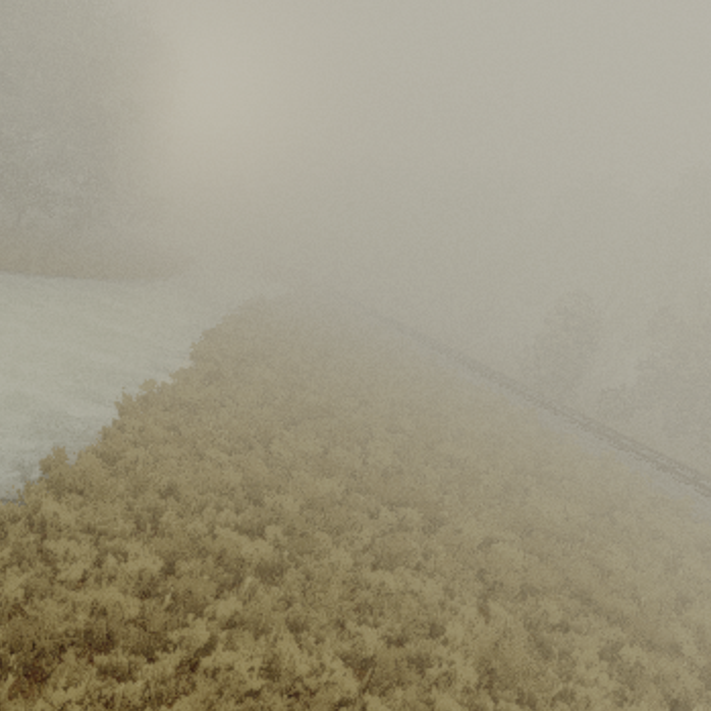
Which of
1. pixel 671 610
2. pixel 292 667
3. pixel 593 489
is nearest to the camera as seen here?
pixel 292 667

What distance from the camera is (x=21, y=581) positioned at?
6509 millimetres

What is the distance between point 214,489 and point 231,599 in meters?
3.71

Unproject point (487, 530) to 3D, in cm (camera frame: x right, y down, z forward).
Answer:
(259, 364, 1367)

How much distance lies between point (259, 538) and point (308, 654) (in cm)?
223

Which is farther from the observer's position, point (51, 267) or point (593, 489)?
point (51, 267)

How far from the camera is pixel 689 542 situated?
17873 millimetres

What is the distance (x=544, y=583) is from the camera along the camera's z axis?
11760mm

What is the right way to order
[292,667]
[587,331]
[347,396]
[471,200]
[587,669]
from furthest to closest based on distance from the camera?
1. [471,200]
2. [587,331]
3. [347,396]
4. [587,669]
5. [292,667]

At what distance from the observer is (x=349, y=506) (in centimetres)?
1271

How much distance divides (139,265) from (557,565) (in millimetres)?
34885

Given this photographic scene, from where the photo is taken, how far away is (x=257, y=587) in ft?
28.6

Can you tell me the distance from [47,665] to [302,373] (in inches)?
685

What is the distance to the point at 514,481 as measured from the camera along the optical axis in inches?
698

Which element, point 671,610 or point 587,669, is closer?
point 587,669

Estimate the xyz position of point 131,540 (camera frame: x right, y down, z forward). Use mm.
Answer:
(-3166, 2621, 8604)

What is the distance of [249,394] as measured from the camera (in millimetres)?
17162

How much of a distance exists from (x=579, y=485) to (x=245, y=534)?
11443 millimetres

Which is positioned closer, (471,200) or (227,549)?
(227,549)
